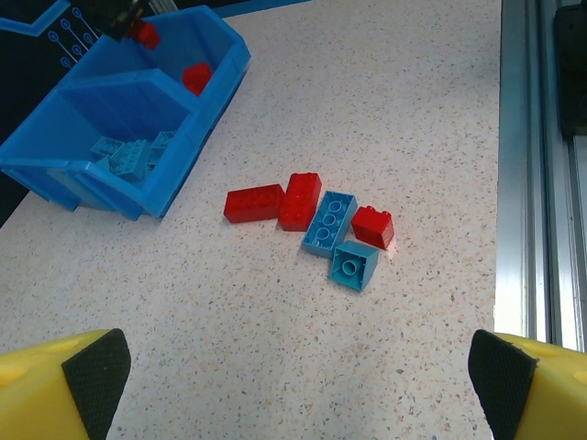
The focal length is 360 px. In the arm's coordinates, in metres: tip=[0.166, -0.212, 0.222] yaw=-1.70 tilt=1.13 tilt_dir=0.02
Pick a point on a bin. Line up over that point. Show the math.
Bin: pixel (138, 197)
Where the gripper would land: (390, 432)
Offset right in the picture ≈ -0.237 m
Offset up in the picture ≈ 0.228 m
Picture right, in the arm's axes = (cos(yaw), sin(yaw)) = (cos(-1.70), sin(-1.70)) = (-0.129, -0.992)
Picture up, in the arm's axes = (-sin(yaw), cos(yaw)) = (0.992, -0.129)
Move = offset right × picture right + offset up × picture up = -0.237 × (-0.129, -0.992) + 0.228 × (0.992, -0.129) = (0.257, 0.206) m
New position = tip + move = (0.166, -0.212) + (0.257, 0.206) = (0.423, -0.006) m
Length of the move = √(0.257² + 0.206²) = 0.329 m
Lined up before the move (within 0.02 m)? 0.329 ≥ 0.02, so no
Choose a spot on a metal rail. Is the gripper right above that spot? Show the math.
Metal rail: pixel (541, 183)
Where the gripper would land: (390, 432)
Offset right in the picture ≈ 0.166 m
Offset up in the picture ≈ 0.194 m
Picture right, in the arm's axes = (cos(yaw), sin(yaw)) = (cos(-1.70), sin(-1.70)) = (-0.129, -0.992)
Picture up, in the arm's axes = (-sin(yaw), cos(yaw)) = (0.992, -0.129)
Move = offset right × picture right + offset up × picture up = 0.166 × (-0.129, -0.992) + 0.194 × (0.992, -0.129) = (0.171, -0.190) m
New position = tip + move = (0.166, -0.212) + (0.171, -0.190) = (0.337, -0.402) m
Length of the move = √(0.171² + (-0.190)²) = 0.256 m
Lined up (within 0.02 m)? 0.256 ≥ 0.02, so no
